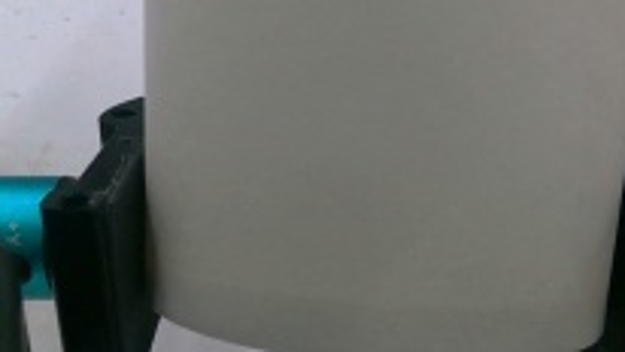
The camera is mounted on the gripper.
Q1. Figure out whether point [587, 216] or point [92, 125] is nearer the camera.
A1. point [587, 216]

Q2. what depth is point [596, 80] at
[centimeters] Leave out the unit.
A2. 7.2

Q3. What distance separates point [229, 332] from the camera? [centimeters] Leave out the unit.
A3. 7.4

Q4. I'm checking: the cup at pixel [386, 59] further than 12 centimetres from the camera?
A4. No.

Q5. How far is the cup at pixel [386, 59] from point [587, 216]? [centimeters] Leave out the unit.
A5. 3.0

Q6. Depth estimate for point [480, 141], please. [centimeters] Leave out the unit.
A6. 6.7

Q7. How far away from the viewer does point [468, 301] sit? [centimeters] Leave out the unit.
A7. 7.0

